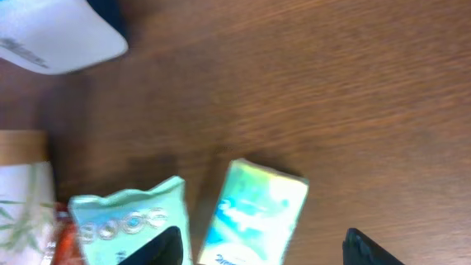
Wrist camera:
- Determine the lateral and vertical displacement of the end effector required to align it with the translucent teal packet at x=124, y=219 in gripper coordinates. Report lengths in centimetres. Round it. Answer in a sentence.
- To center the translucent teal packet at x=124, y=219 on the tool axis, the gripper moves 9 cm to the left and 4 cm down.
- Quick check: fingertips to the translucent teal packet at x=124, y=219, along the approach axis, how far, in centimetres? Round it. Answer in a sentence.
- The along-axis distance from the fingertips to the translucent teal packet at x=124, y=219 works out to 6 cm.
